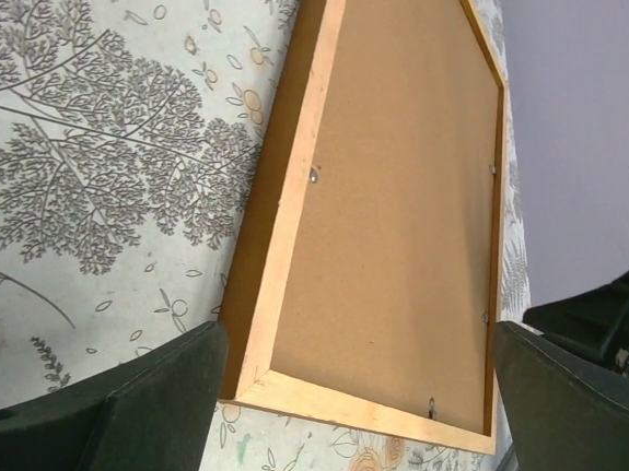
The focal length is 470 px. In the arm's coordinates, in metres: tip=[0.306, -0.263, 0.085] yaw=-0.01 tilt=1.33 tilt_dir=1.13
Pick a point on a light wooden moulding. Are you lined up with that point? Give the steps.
Light wooden moulding: pixel (360, 308)
Spot straight below the gripper: (204, 333)
Offset right in the image: about 0.102 m
Offset up in the image: about 0.020 m
Image right, in the arm's axes = (cos(yaw), sin(yaw)) = (cos(-0.01), sin(-0.01)) = (1.000, -0.010)
Image up, in the arm's axes = (-sin(yaw), cos(yaw)) = (0.010, 1.000)
Move = offset right * image right + offset up * image up = 0.102 * (1.000, -0.010) + 0.020 * (0.010, 1.000) = (0.102, 0.019) m
Target = tip + move = (0.306, -0.263) + (0.102, 0.019) = (0.408, -0.244) m
Length of the move = sqrt(0.102^2 + 0.019^2) = 0.104 m
Lined up (within 0.02 m)? 0.104 >= 0.02, so no
